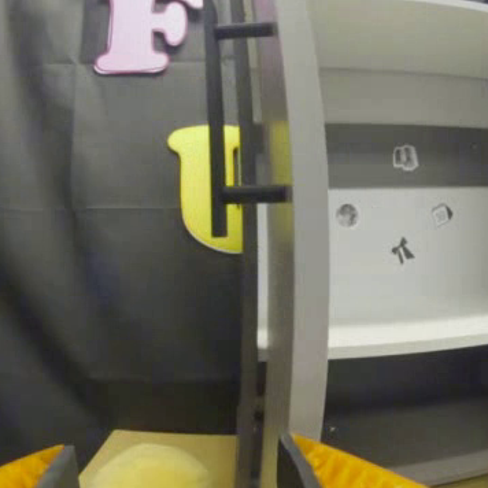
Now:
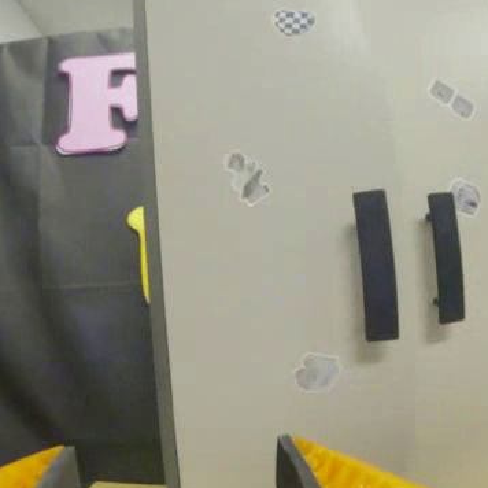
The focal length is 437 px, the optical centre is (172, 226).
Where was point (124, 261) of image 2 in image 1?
[162, 183]
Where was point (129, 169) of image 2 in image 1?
[172, 90]
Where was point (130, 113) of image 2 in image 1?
[174, 38]
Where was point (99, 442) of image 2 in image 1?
[126, 381]
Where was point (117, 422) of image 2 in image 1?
[145, 360]
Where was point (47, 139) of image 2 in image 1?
[85, 58]
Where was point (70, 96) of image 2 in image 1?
[111, 19]
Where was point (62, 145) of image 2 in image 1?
[100, 65]
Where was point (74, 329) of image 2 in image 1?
[105, 254]
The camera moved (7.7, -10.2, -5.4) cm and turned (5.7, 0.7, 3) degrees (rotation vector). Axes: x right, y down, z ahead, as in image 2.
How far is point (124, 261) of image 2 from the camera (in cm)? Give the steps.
Match in image 1: (162, 183)
Lens distortion: too large to triangulate
Depth by eye ~ 100.4 cm
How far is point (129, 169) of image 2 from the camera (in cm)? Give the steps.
Match in image 1: (172, 90)
Lens distortion: too large to triangulate
Depth by eye ~ 106.7 cm
